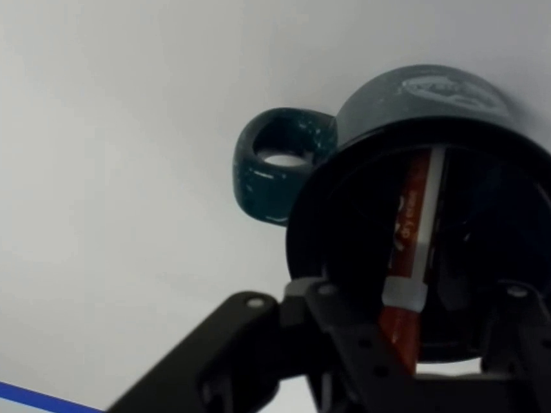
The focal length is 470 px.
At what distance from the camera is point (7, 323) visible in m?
0.384

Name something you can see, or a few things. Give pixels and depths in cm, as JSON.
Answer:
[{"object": "red marker", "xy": [414, 221], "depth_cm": 19.4}]

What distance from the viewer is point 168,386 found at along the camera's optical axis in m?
0.091

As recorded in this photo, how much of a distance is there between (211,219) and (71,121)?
9.4cm

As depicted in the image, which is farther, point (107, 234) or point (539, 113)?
point (107, 234)

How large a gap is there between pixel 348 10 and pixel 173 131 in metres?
0.111

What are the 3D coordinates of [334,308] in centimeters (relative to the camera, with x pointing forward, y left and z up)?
(11.6, -1.5, -2.5)

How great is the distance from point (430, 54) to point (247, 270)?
0.168 metres

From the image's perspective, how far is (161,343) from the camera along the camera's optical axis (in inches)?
14.09

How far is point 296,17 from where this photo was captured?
0.712 feet

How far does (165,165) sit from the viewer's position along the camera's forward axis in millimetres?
274

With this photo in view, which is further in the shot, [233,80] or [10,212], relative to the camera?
[10,212]

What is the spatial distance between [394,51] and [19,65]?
194mm

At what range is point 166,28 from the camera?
233mm

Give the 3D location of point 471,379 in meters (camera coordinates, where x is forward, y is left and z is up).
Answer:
(0.094, -0.040, -0.035)

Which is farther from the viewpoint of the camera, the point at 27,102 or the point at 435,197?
the point at 27,102

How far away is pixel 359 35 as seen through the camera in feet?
0.706

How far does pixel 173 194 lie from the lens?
28.3 cm
